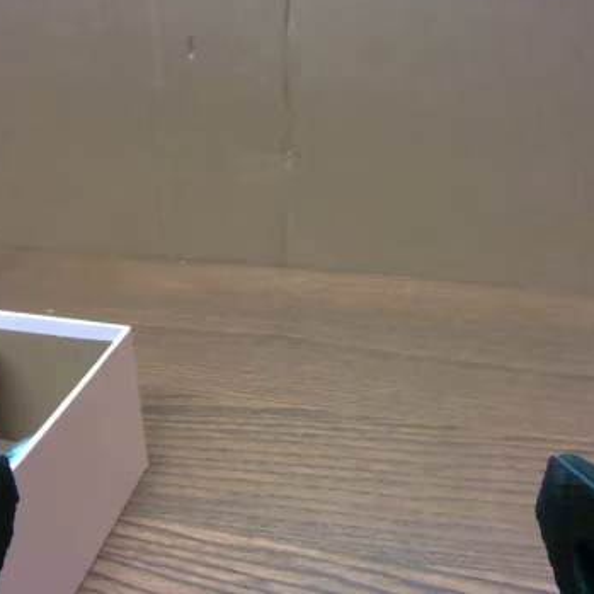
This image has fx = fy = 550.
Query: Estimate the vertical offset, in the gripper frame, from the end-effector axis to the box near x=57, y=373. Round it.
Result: 0.12 metres down
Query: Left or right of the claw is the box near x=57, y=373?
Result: left
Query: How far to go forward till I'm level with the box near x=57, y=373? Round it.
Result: 0.21 metres
